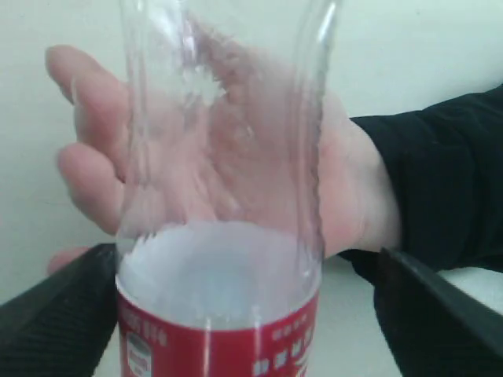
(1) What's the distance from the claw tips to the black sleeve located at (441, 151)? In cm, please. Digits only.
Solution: 12.4
